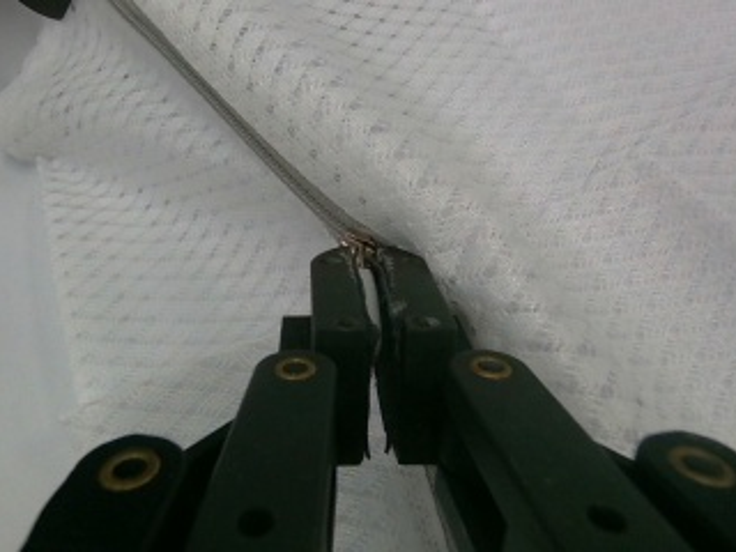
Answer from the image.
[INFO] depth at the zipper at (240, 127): 11.8 centimeters
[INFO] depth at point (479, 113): 13.6 centimeters
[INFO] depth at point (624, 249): 11.6 centimeters
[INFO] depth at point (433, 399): 7.9 centimeters
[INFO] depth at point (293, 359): 7.3 centimeters
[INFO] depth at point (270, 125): 10.5 centimeters
